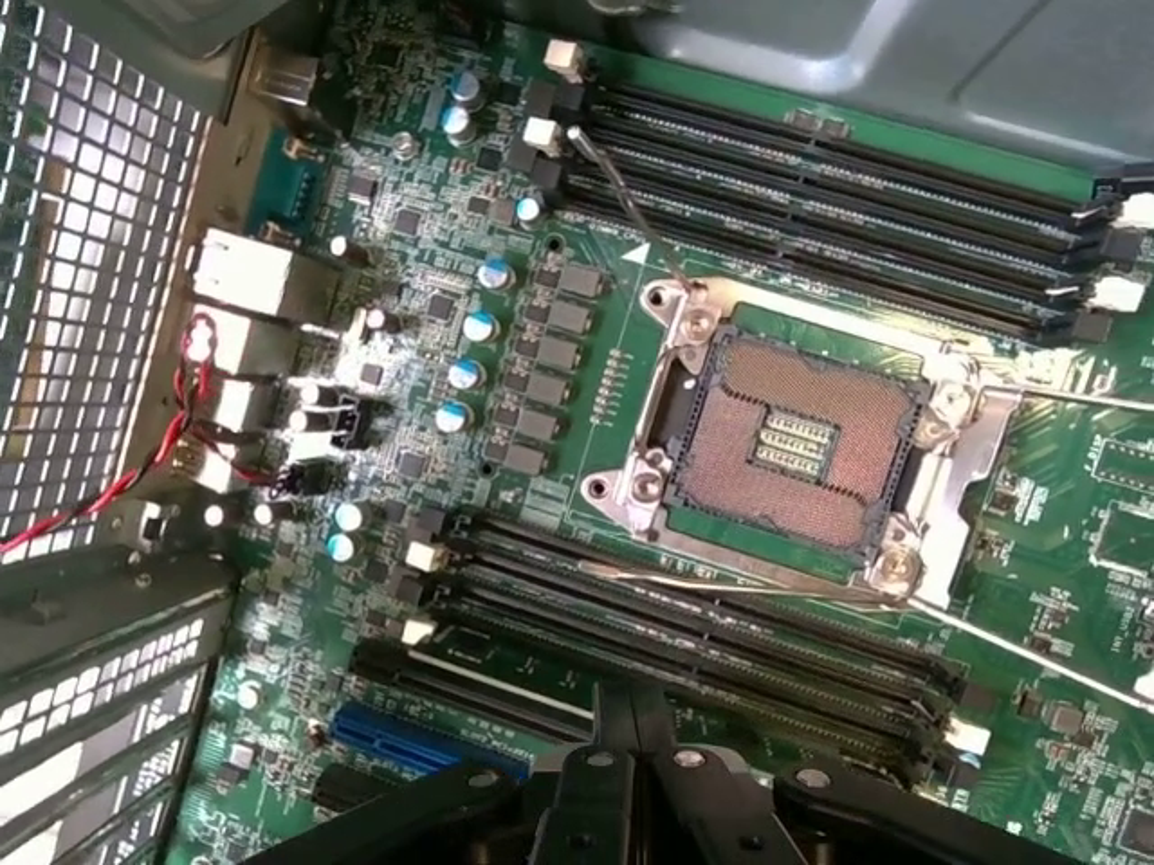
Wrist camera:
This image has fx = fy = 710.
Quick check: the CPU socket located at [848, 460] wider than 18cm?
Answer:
no
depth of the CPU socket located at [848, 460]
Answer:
19.2cm
